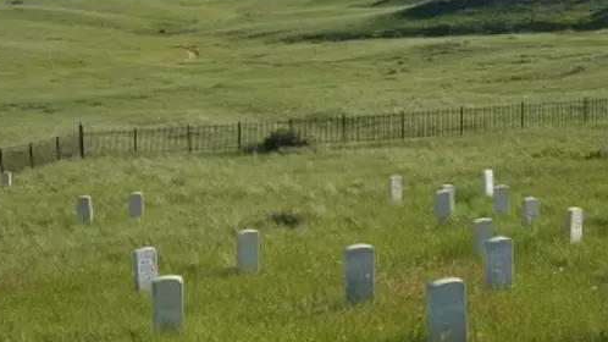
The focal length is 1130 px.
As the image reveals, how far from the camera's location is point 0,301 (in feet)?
42.6

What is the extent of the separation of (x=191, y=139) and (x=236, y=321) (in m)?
27.9

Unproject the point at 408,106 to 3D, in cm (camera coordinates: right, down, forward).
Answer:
(402, -247, 4351)

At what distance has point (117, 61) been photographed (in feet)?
251

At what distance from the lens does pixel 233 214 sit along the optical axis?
20064 mm

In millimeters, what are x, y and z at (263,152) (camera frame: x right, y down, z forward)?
(-1229, -571, 34091)

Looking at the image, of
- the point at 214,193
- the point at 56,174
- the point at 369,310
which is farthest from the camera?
the point at 56,174

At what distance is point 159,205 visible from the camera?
22.3 meters

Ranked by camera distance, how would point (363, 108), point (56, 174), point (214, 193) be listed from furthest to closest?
point (363, 108), point (56, 174), point (214, 193)

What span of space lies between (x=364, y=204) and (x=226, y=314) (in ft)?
31.8

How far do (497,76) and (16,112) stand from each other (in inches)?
873

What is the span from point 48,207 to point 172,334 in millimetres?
13529

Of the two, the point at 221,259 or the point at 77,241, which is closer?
the point at 221,259

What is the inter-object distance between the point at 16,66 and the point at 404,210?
5758cm

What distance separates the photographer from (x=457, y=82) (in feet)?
172

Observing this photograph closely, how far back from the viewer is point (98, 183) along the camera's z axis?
87.3ft

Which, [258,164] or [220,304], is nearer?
[220,304]

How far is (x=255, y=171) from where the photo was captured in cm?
2835

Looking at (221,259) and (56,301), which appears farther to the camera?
(221,259)

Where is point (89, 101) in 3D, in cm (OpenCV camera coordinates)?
(-989, -319, 5245)

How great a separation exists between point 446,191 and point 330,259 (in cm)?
396

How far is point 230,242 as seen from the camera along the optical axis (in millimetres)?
16830

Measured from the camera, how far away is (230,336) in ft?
31.4
